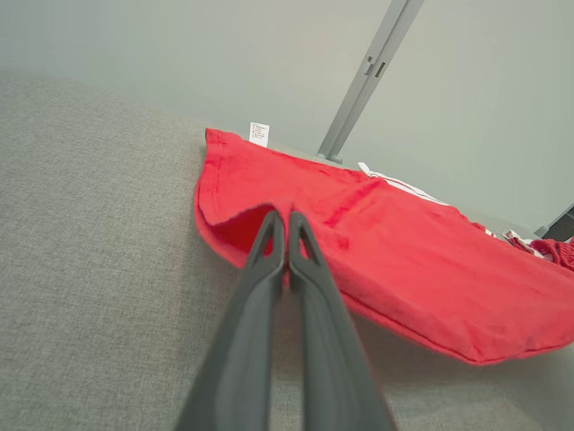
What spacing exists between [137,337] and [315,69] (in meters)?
0.64

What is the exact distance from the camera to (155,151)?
28.5cm

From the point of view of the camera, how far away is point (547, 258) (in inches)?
17.66

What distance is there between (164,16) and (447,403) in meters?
0.71

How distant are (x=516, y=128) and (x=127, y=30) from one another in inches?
39.55

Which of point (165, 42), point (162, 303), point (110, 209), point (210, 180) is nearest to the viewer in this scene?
point (162, 303)

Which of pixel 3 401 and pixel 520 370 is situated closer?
pixel 3 401

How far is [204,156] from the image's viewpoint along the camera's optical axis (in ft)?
1.02

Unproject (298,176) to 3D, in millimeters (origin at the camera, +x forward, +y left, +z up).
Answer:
(328, -13, 44)

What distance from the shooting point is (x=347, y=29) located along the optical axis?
0.59 m

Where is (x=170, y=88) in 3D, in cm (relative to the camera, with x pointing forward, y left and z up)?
(62.4, 25.9, 28.1)

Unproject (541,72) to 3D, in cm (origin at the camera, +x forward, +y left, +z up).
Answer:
(71.8, -64.1, 35.9)

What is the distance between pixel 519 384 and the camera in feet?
0.80

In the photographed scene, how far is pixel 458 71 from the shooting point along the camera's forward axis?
2.275 ft

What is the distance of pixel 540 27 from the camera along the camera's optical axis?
0.65 m

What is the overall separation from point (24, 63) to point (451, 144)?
41.29 inches

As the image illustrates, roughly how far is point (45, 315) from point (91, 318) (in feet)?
0.07

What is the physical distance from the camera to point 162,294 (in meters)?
0.18

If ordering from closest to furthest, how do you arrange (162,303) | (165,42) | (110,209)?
1. (162,303)
2. (110,209)
3. (165,42)

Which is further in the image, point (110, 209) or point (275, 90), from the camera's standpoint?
point (275, 90)

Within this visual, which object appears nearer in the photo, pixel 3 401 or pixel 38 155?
pixel 3 401

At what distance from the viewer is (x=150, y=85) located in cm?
61.3

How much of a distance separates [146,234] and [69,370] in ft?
0.31
